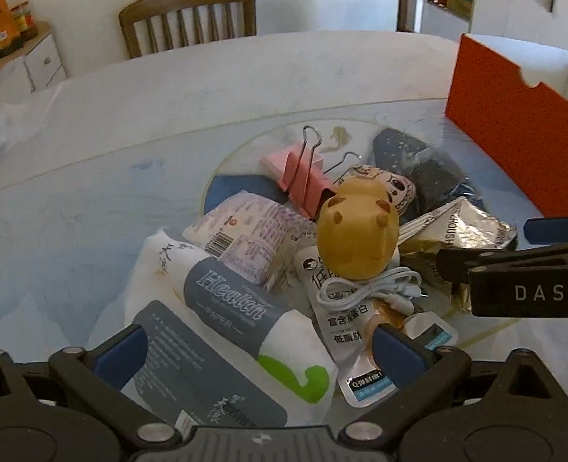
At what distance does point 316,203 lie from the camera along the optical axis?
0.26m

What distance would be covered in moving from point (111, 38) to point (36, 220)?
1.03 meters

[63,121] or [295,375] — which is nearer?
[295,375]

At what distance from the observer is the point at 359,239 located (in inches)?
7.16

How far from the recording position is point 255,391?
5.43 inches

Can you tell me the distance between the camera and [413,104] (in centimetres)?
40.6

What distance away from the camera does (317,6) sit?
112.1cm

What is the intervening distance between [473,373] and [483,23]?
278.6 cm

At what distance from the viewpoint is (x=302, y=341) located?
131 mm

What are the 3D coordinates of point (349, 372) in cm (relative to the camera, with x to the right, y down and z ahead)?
(3.8, 7.9, 18.5)

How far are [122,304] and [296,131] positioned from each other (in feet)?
0.79

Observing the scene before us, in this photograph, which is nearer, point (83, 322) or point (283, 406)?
point (283, 406)

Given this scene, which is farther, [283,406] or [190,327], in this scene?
[190,327]

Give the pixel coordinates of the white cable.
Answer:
(368, 292)

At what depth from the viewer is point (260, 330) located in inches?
5.31

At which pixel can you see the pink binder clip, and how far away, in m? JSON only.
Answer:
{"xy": [305, 185], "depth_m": 0.270}

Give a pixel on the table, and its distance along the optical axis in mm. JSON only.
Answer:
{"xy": [264, 69], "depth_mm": 468}

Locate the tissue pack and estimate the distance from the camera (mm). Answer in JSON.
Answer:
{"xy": [217, 306], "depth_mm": 144}

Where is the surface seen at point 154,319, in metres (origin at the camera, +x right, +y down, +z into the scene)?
(-0.065, 0.044, 0.165)

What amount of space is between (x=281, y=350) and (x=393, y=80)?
43.9 cm

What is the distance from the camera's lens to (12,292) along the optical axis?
22.9cm
